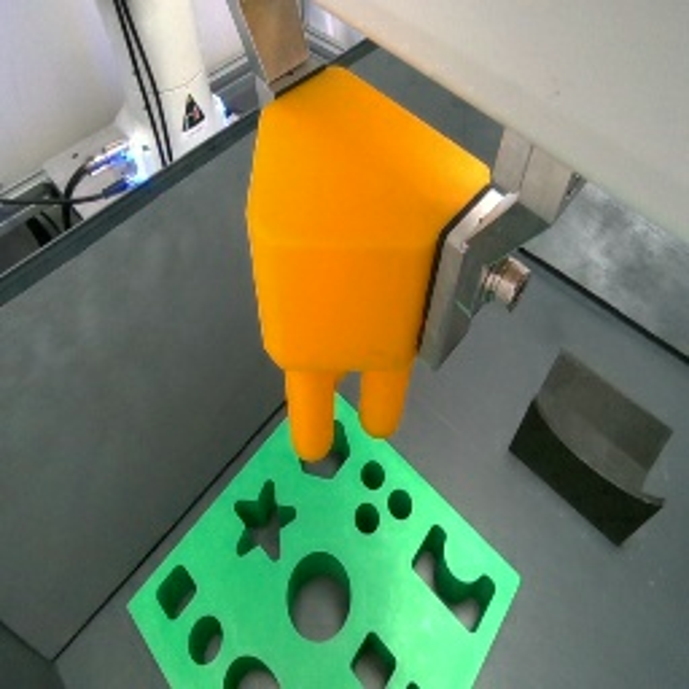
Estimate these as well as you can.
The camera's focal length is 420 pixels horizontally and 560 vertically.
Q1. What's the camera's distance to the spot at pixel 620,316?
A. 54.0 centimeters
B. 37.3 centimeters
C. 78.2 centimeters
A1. A.

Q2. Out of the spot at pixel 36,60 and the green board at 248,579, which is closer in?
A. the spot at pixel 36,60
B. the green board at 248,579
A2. B.

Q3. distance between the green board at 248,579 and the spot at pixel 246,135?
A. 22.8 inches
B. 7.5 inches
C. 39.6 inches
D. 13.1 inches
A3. D.

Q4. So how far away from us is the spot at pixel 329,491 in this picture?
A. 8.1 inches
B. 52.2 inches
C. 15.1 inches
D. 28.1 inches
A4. C.

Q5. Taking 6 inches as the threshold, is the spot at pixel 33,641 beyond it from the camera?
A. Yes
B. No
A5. A.

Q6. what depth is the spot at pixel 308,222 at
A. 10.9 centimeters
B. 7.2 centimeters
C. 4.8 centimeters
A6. A.

